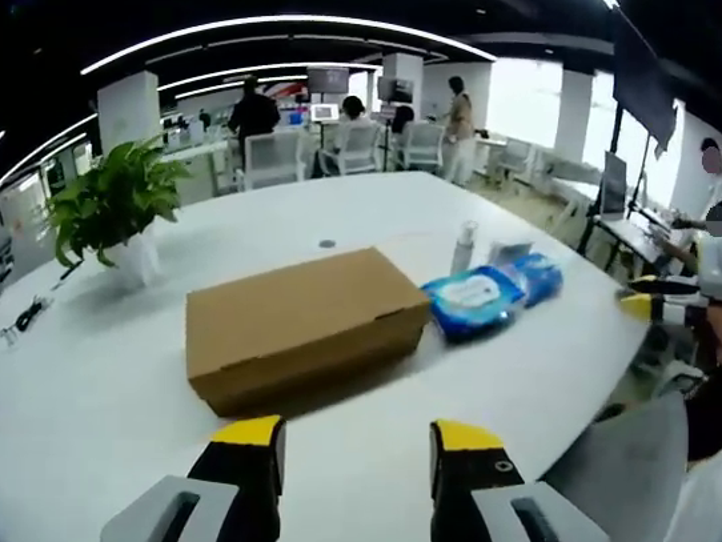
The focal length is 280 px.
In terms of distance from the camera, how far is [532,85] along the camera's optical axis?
3475mm

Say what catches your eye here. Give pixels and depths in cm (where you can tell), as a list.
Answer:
- closed brown cardboard shoe box (304, 325): 30.7 cm
- white table (77, 394)
- potted plant (117, 208)

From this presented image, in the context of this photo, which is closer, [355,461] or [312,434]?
[355,461]

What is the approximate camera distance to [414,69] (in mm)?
5110

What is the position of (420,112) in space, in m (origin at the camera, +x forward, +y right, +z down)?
(5.813, 1.395, -3.767)

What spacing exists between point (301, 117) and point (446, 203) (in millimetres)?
5118

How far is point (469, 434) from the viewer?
0.276ft

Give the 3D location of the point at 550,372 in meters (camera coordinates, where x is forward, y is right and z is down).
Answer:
(0.346, 0.298, 0.151)

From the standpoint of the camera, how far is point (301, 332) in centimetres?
29.8

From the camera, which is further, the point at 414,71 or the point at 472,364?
the point at 414,71

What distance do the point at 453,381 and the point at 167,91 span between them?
720.8 centimetres

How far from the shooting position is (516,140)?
387.2 cm

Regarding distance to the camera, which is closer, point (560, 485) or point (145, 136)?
point (560, 485)

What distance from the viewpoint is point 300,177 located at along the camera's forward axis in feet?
7.39

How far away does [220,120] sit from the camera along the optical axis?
15.933 ft

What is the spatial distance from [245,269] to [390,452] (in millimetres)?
459

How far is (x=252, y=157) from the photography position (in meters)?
1.96

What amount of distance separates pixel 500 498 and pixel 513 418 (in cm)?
31.9
